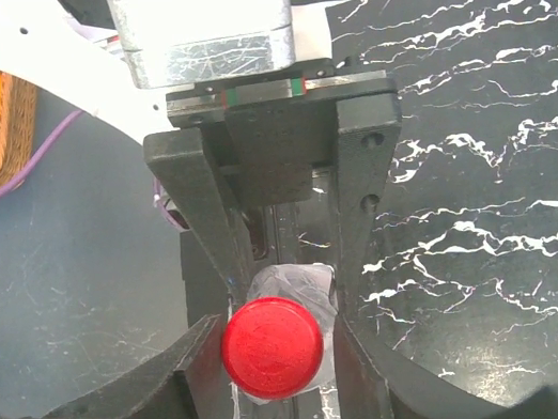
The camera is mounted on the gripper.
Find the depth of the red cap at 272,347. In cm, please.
13.9
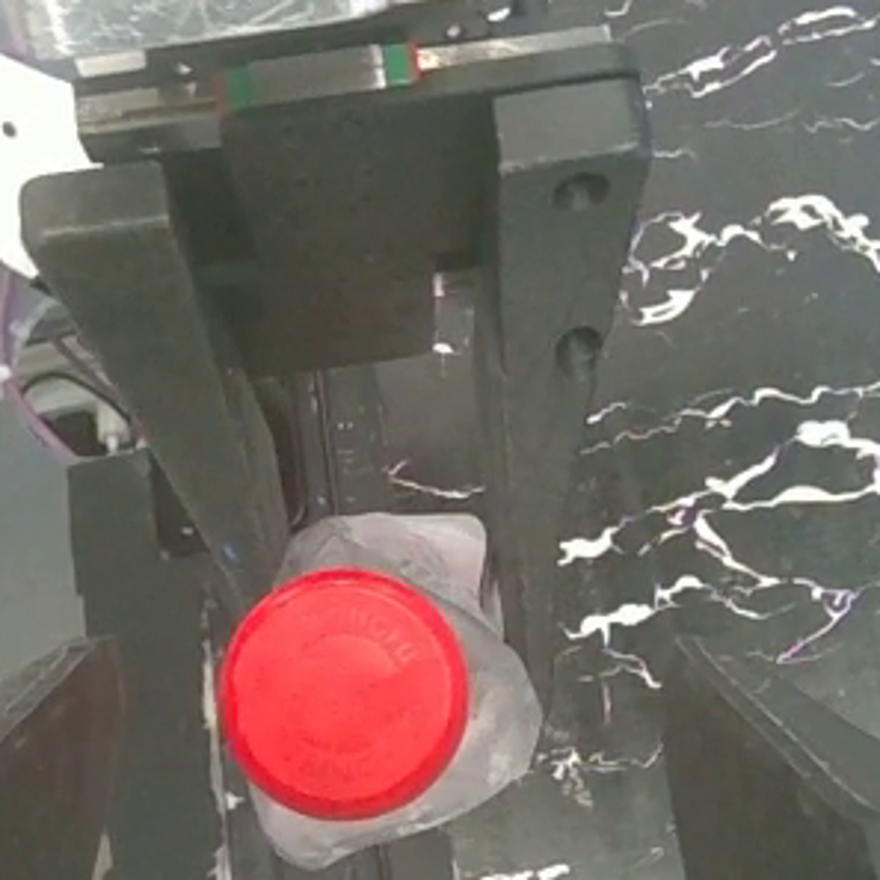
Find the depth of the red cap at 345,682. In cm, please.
15.8
